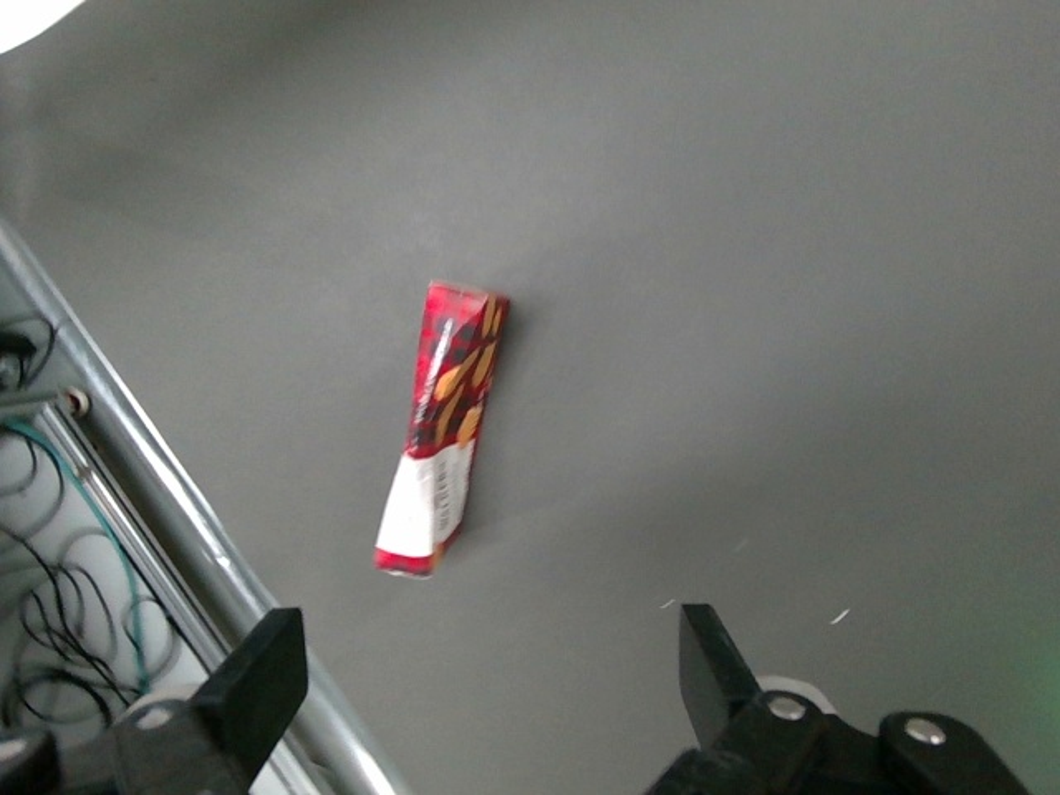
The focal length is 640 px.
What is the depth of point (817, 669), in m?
0.57
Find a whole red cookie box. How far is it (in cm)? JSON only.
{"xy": [444, 424], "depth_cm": 48.9}
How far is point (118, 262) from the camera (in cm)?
55.3
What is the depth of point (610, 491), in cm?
55.6
